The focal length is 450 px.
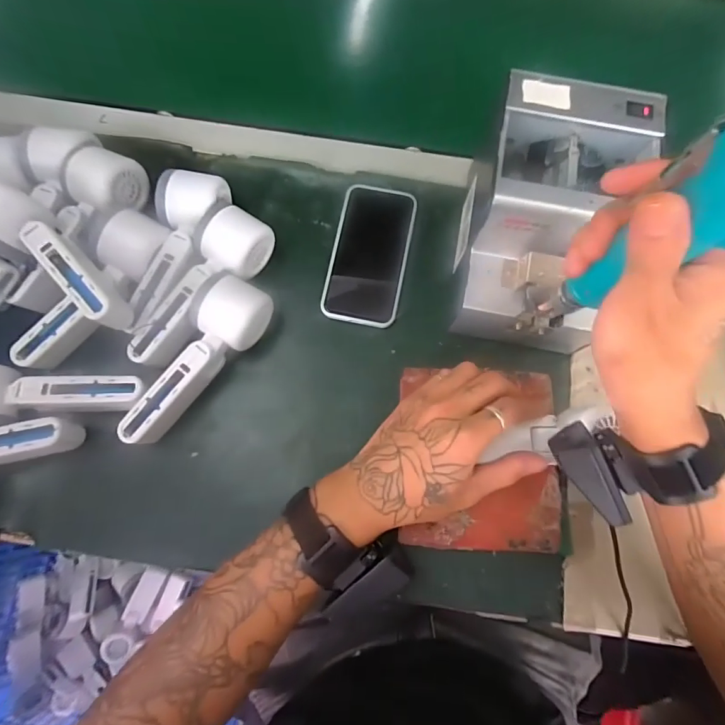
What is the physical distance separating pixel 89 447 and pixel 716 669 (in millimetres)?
494

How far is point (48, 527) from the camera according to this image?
15.51 inches

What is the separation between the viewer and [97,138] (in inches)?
17.12

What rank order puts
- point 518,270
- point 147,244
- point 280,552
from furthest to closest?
point 147,244, point 518,270, point 280,552

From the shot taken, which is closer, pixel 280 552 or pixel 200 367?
pixel 280 552

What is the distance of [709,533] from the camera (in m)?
0.260

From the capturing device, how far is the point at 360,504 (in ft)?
1.044

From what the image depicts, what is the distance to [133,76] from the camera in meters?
0.959

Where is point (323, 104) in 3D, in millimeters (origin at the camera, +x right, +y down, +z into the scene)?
(-115, -766, 1298)

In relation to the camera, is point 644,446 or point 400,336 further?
point 400,336

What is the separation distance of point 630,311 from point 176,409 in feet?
1.158

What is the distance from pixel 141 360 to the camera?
0.398 m

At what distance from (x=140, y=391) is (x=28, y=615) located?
2.272 feet

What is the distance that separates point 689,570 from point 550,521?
0.100 m

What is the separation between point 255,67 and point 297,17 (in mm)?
167

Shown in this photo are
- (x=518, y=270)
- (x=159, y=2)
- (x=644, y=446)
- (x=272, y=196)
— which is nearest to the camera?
(x=644, y=446)

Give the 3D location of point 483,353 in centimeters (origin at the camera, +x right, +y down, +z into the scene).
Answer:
(11.8, -1.0, 43.4)

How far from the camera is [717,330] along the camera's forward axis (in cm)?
21.4

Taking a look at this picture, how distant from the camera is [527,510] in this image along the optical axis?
1.200ft

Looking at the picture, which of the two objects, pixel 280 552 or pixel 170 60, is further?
pixel 170 60

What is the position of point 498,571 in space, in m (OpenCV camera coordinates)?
(0.118, 0.178, 0.392)

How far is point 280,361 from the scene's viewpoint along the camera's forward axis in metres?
0.429

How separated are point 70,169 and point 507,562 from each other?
1.707 feet
